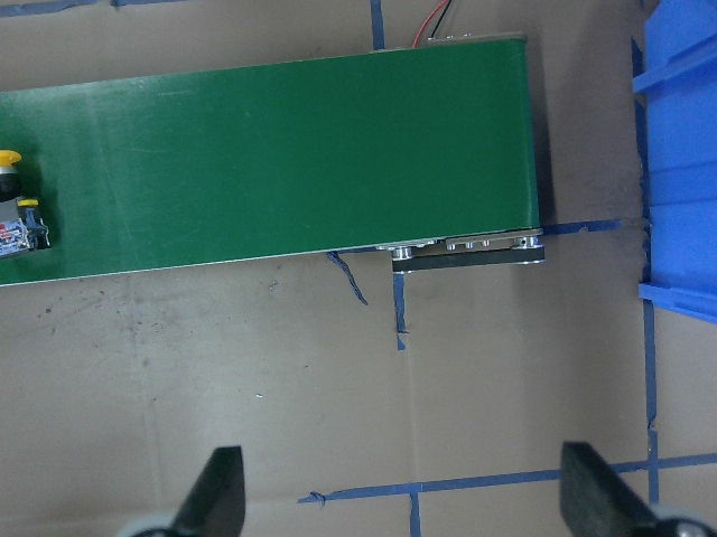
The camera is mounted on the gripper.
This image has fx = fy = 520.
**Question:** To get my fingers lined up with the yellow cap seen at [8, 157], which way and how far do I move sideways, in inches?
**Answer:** 11.3 inches to the left.

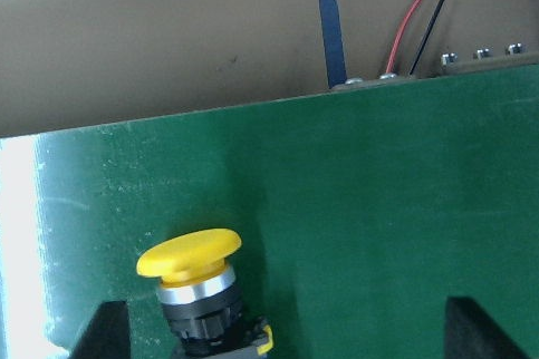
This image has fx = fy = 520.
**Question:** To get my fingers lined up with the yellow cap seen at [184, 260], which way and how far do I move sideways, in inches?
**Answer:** 1.4 inches to the left.

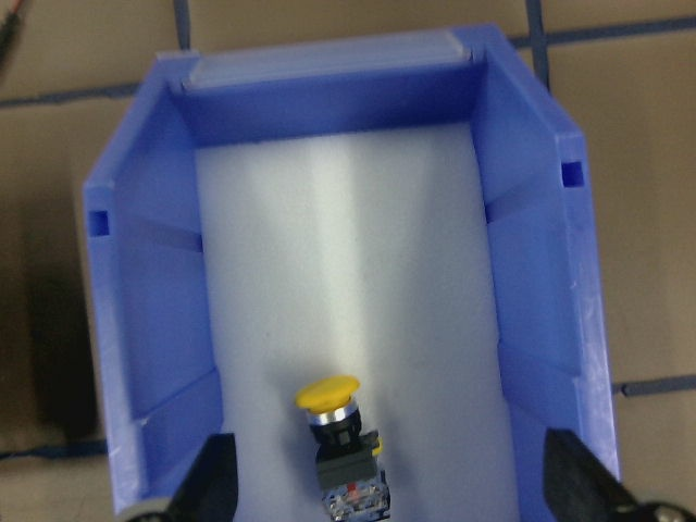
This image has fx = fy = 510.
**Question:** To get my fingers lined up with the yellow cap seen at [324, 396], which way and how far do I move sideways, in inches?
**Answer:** 1.0 inches to the left.

